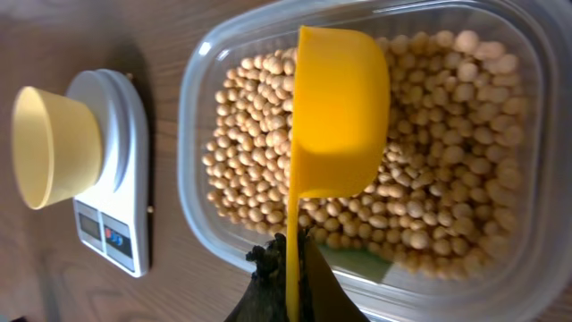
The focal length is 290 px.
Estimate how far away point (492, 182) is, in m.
0.100
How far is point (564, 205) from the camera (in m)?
0.073
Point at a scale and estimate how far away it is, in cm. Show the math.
Location: (110, 206)
Endpoints: (104, 69), (116, 265)
Size in the image = sqrt((116 - 104)**2 + (265 - 69)**2) = 196 px
True size ~ 21.9 cm
Depth = focal length * true size / size in the image = 290 * 21.9 / 196 = 32.4 cm
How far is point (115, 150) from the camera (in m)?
0.280
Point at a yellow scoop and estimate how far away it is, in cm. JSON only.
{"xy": [342, 77], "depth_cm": 9.8}
